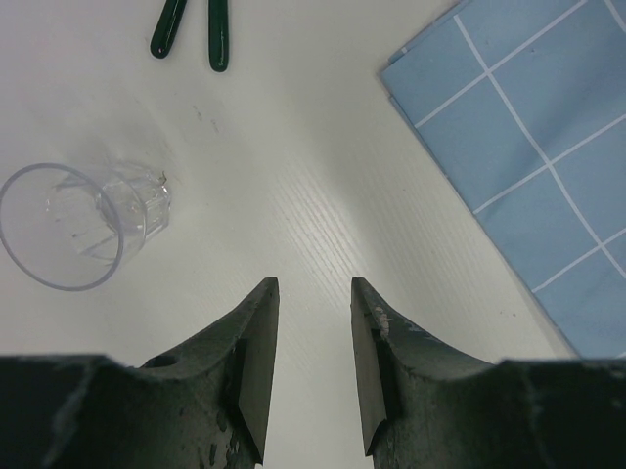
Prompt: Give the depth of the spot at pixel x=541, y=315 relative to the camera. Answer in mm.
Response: 321 millimetres.

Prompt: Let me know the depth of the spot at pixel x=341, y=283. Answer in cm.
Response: 32.8 centimetres.

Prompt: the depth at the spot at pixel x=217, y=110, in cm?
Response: 29.6 centimetres.

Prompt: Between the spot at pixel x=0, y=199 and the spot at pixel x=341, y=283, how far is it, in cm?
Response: 24.6 centimetres.

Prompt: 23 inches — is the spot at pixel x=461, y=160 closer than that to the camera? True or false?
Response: True.

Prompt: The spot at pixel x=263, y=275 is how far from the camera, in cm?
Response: 33.2 centimetres.

